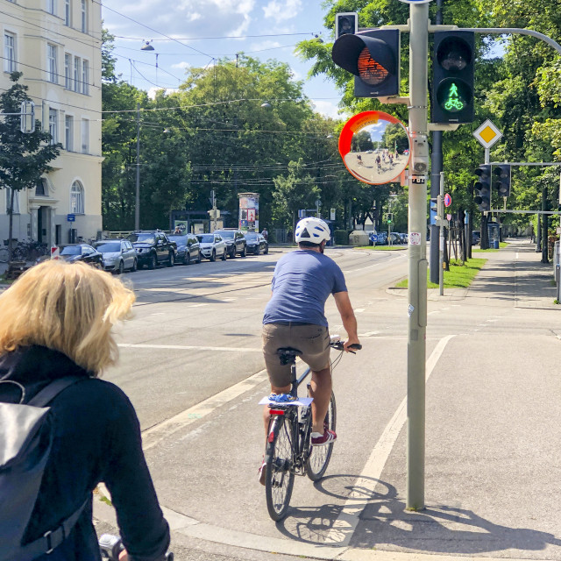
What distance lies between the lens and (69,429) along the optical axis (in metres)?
2.01

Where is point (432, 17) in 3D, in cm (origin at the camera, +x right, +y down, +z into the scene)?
(547, -945, 3130)

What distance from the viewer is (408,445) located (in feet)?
17.4

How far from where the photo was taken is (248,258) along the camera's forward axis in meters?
53.3

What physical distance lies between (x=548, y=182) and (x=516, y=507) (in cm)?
2907

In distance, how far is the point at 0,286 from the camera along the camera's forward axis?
92.5 feet

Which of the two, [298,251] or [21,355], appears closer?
[21,355]

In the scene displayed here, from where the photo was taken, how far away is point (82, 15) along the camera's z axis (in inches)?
1924

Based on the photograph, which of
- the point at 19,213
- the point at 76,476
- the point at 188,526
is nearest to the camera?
the point at 76,476

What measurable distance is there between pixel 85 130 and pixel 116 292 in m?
49.8

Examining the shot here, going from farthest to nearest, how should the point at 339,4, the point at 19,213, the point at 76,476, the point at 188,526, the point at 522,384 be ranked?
1. the point at 19,213
2. the point at 339,4
3. the point at 522,384
4. the point at 188,526
5. the point at 76,476

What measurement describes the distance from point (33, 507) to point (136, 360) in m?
9.77

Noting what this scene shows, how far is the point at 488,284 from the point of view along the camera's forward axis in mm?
31328

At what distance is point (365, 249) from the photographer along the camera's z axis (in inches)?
2953

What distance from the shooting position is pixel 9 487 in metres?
1.89

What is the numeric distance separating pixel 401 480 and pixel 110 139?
212ft

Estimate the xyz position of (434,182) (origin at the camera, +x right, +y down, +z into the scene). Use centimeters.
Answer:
(517, -329, 2925)

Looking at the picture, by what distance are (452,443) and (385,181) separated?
245 centimetres

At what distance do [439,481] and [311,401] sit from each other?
1.28 metres

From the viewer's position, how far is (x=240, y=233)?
2163 inches

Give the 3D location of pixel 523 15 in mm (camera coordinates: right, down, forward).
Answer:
(7561, -8242, 27031)

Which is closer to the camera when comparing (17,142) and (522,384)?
(522,384)

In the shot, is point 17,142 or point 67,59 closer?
point 17,142
